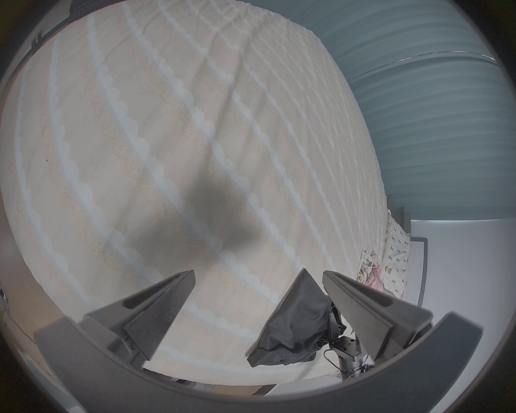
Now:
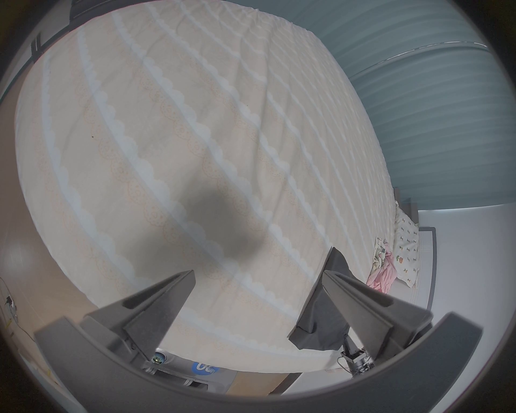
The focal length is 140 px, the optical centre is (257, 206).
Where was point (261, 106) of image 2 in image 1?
[220, 110]
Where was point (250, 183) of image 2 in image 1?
[195, 205]
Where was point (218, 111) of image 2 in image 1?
[164, 121]
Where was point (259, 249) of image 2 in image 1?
[205, 277]
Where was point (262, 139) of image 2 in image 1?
[216, 151]
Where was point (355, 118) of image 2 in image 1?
[348, 123]
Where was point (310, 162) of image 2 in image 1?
[282, 175]
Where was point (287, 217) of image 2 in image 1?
[244, 241]
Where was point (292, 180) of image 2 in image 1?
[253, 198]
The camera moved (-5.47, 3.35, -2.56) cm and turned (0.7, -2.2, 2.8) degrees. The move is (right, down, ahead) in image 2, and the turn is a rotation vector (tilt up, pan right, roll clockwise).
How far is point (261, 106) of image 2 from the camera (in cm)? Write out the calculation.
Match in image 1: (220, 110)
Lens distortion: too large to triangulate
Estimated depth ≈ 19.1 cm
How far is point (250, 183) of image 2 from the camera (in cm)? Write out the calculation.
Match in image 1: (195, 205)
Lens distortion: small
Without the rotation = (195, 205) rotated by (-0.7, 2.2, -2.8) degrees = (201, 210)
Shift in x = 201 - 250 = -49 px
Pixels from centre = 201 - 257 = -56 px
Depth = (focal length × move right - pixels from centre × move ahead) / shift = (140 × (-5.47) - (-56) × (-2.56)) / (-49) = (-765.8 - 143.36) / (-49) = -909.16 / (-49) = 18.6 cm
